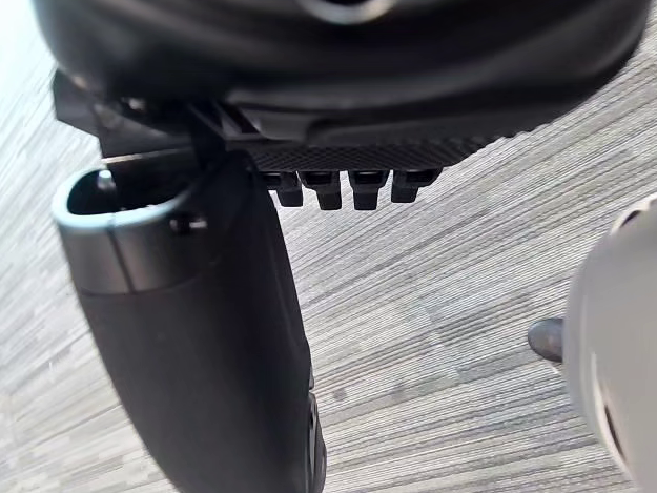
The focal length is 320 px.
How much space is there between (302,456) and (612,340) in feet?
0.370

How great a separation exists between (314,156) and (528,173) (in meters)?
0.601

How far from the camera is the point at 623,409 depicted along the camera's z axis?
0.125 m

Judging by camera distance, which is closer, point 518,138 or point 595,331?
point 595,331

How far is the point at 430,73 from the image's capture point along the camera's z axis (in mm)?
48

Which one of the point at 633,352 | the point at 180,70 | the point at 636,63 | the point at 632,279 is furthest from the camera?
the point at 636,63

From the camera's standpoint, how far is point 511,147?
0.568 meters

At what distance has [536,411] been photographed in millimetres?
512

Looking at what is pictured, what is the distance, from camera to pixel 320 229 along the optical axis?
2.414ft

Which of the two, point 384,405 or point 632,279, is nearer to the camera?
point 632,279

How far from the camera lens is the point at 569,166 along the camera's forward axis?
0.524m

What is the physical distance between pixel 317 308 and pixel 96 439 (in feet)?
3.145

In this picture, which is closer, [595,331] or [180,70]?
[180,70]

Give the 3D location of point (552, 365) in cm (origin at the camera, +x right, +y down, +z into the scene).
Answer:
(35.8, 19.0, 49.9)

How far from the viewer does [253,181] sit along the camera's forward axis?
0.064m

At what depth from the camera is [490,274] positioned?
56.3cm

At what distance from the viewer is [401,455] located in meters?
0.603

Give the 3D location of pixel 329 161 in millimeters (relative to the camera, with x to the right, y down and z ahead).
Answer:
(0, -21, 79)

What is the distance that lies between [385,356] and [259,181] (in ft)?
2.068

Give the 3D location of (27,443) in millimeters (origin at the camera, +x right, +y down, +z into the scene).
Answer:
(-1227, 803, 1261)

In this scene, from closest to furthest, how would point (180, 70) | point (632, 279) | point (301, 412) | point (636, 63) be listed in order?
point (180, 70)
point (301, 412)
point (632, 279)
point (636, 63)

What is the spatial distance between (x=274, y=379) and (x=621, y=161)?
0.659m

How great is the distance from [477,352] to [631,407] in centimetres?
47.8
